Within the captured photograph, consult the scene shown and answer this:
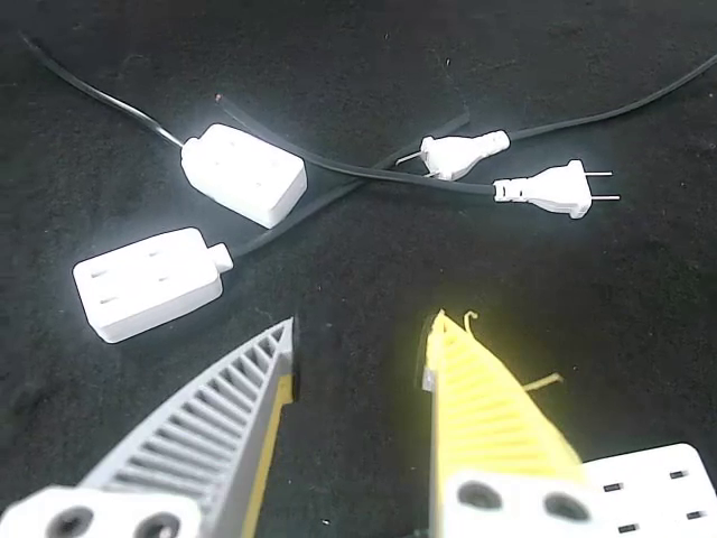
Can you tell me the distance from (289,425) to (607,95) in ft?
0.71

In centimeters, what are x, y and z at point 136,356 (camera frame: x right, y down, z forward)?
(-8.0, 3.7, 19.7)

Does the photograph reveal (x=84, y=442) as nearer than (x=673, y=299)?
Yes

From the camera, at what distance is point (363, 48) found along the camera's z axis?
271 mm

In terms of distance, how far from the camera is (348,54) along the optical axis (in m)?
0.27

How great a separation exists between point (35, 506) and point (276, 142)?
0.582 feet

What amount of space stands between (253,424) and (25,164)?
0.21 m

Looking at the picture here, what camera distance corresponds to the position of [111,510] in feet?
0.23

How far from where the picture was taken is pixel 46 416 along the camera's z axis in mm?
187

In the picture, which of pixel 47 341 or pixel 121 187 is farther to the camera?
pixel 121 187

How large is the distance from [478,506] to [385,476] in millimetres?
109

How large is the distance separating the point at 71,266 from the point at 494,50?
22.9cm

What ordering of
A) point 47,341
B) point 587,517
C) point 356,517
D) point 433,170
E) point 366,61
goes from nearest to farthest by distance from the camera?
1. point 587,517
2. point 356,517
3. point 47,341
4. point 433,170
5. point 366,61

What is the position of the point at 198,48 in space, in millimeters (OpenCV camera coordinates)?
(-78, -113, 273)

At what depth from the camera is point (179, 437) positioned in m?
0.09

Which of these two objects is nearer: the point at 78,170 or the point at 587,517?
the point at 587,517

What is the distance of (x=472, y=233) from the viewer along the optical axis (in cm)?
21.9

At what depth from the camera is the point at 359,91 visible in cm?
25.7

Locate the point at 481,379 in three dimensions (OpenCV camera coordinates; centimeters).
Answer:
(2.6, 2.3, 9.9)

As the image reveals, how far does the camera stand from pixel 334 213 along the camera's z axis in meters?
0.23

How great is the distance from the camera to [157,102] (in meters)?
0.26

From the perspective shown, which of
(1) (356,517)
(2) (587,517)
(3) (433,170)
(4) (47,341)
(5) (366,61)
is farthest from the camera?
(5) (366,61)
